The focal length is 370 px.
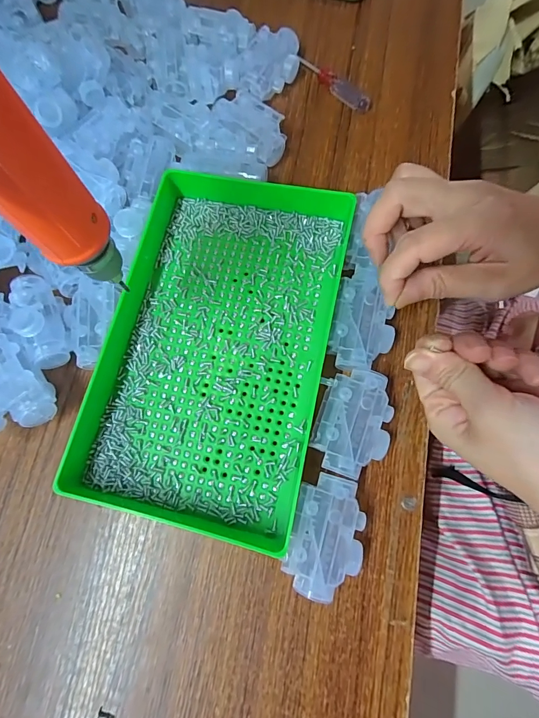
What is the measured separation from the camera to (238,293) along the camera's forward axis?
0.918ft

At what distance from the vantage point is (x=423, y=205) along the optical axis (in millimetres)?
219

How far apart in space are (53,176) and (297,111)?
0.28 meters

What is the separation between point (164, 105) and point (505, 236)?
28.5 cm

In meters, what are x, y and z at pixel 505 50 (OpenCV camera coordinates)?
(0.319, -0.420, 0.522)

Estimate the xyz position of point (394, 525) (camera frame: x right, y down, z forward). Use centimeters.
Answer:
(8.1, 10.9, 24.6)

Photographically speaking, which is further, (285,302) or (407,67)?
(407,67)

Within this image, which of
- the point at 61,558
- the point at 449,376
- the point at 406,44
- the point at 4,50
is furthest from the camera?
the point at 406,44

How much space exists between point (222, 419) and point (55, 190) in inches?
6.52

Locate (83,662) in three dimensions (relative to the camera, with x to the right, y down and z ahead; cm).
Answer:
(-11.8, 19.1, 22.5)

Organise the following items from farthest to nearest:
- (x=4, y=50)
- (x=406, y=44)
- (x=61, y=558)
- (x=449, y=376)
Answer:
(x=406, y=44) > (x=4, y=50) > (x=61, y=558) > (x=449, y=376)

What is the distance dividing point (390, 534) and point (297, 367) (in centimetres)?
12.5

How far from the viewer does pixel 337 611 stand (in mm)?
232

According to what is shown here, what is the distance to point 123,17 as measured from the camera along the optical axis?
0.35 metres

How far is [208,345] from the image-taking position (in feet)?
0.88

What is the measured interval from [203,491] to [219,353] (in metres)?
0.10

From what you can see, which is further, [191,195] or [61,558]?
[191,195]

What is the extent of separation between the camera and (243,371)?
0.26 m

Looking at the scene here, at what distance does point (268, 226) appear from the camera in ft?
0.96

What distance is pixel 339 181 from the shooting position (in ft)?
1.04

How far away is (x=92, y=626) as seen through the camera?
0.23 meters

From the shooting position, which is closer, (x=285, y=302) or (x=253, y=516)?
(x=253, y=516)

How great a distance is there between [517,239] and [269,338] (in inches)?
6.15
